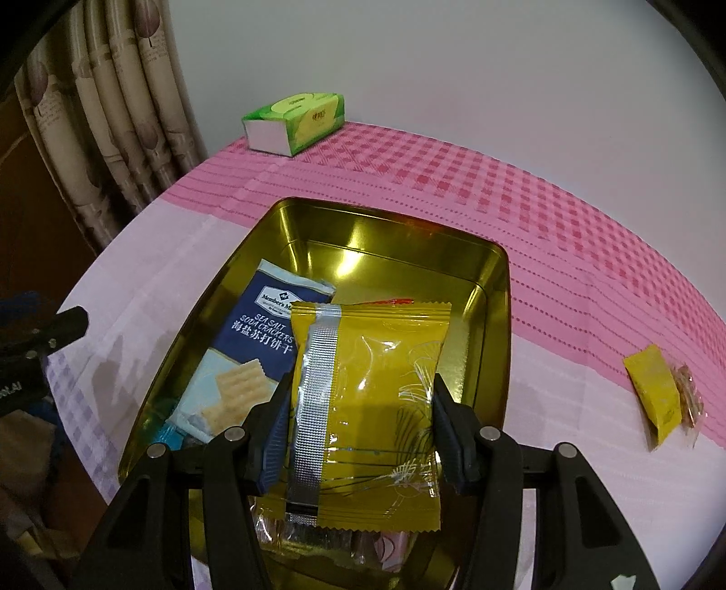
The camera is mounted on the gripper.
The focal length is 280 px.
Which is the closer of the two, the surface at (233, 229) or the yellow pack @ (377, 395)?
Closer: the yellow pack @ (377, 395)
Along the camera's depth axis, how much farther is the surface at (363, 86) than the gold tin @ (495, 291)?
I'd say 17.2 cm.
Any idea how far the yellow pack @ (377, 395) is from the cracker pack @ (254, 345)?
It's about 7.8 cm.
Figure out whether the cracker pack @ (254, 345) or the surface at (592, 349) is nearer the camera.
The cracker pack @ (254, 345), I think.
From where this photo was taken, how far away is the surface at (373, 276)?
Its depth is about 21.7 cm.
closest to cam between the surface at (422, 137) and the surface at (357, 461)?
That would be the surface at (357, 461).
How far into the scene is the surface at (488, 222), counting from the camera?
That's 26.0 cm.
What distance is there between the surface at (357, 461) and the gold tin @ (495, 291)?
roughly 14.3 cm
